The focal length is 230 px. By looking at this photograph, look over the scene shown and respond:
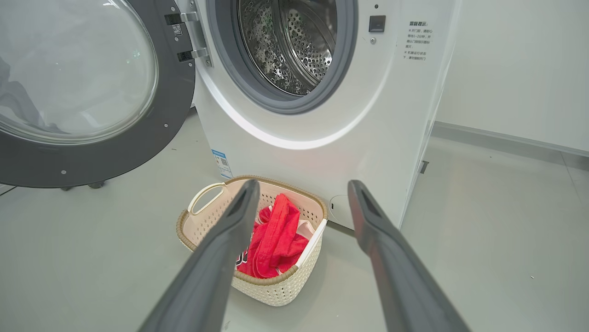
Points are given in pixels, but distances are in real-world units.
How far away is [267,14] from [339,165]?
1.878 ft

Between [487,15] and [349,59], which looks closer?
[349,59]

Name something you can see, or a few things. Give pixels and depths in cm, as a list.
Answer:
- basket (271, 282): 36.7 cm
- grey floor (91, 258): 57.8 cm
- small blue label (222, 162): 72.0 cm
- washing machine door (78, 87): 34.9 cm
- clothes (275, 240): 44.4 cm
- perforated steel drum (290, 41): 70.2 cm

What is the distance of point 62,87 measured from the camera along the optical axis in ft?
1.092

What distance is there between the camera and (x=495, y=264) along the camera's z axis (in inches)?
18.22

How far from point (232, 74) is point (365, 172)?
0.378m

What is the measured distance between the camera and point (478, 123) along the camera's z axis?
0.814 meters

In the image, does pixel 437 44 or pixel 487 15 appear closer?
pixel 437 44

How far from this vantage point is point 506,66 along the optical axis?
0.692 meters

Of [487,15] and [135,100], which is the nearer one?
[135,100]

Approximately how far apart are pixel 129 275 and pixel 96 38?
1.643 feet

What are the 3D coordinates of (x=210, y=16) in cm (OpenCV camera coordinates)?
(-18.4, -36.5, 47.3)

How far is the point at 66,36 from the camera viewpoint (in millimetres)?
319

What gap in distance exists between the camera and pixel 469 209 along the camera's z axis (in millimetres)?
594

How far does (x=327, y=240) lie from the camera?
562 millimetres

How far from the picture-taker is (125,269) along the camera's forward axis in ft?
1.793

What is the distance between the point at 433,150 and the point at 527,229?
0.404 m

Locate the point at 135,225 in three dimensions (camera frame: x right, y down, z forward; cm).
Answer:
(-48.5, 12.4, 67.0)
